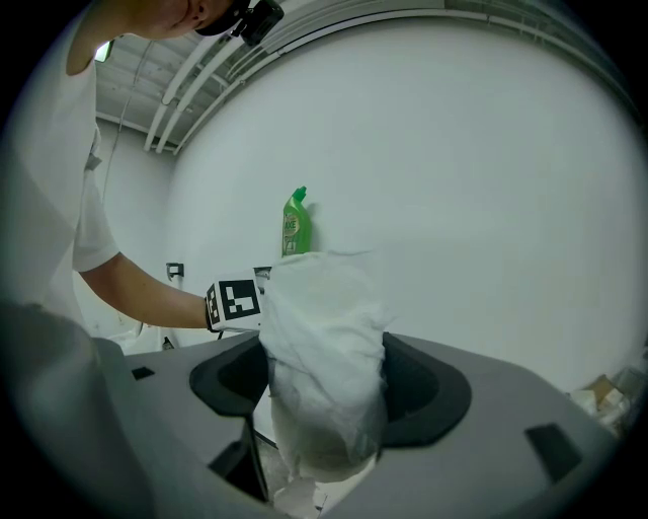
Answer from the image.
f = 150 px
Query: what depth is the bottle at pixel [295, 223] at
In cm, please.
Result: 38.8 cm
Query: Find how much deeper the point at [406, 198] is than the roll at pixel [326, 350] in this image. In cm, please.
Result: 25.9 cm
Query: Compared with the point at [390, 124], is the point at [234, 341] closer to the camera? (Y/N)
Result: Y
